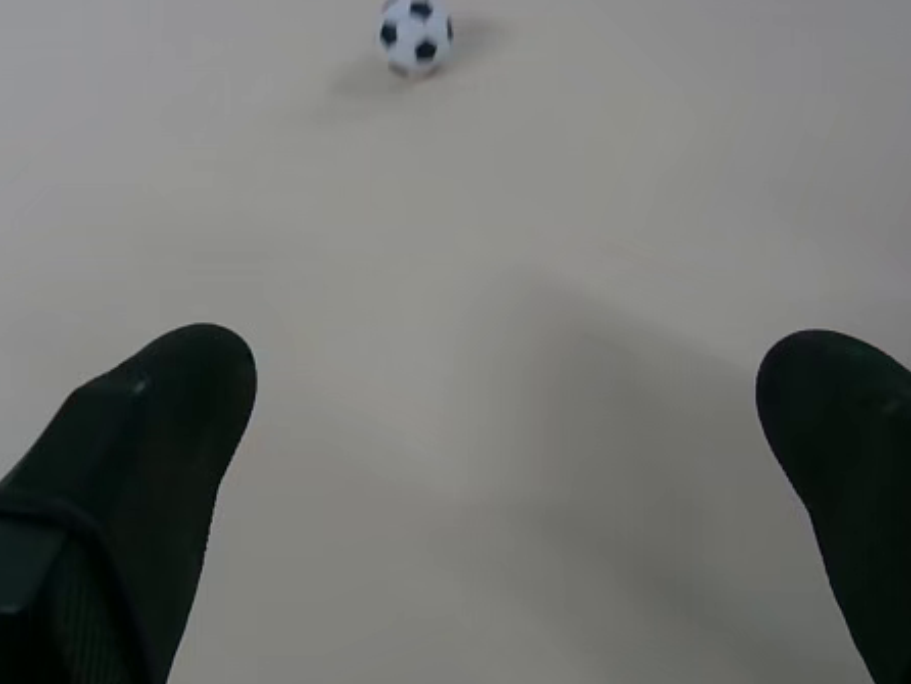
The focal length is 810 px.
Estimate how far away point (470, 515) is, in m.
0.129
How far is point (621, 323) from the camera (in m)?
0.161
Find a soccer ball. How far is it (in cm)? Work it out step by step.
Location: (413, 35)
Opposite edges: (378, 35), (452, 35)
Span in pixels = 452 - 378 = 74 px
Actual span ~ 2.4 cm
Depth = focal length * actual span / span in pixels = 810 * 2.4 / 74 = 26.3 cm
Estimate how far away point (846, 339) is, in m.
0.092
